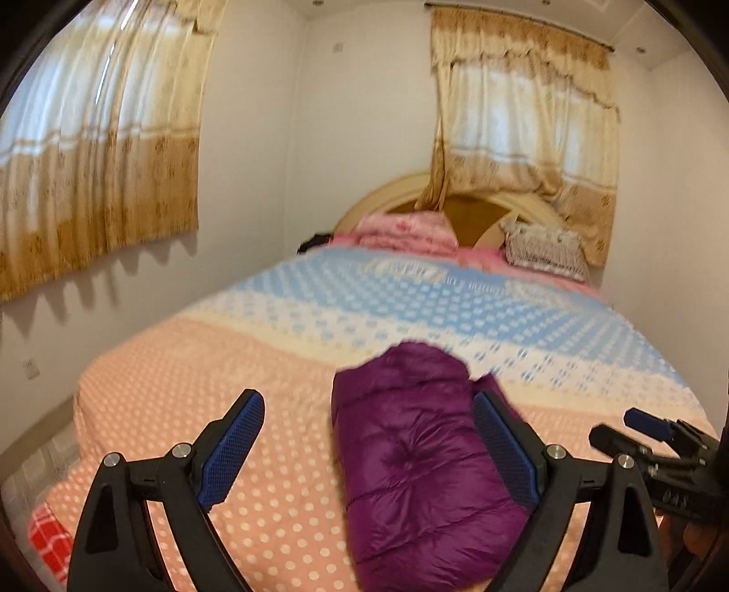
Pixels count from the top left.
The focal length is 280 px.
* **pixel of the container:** not in the image
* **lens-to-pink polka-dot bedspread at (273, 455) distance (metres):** 0.31
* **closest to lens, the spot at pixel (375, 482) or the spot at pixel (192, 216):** spot at pixel (375, 482)
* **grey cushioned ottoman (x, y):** no grey cushioned ottoman in view
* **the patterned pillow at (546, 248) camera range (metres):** 1.45
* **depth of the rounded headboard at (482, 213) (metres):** 1.70
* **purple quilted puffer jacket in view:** 1
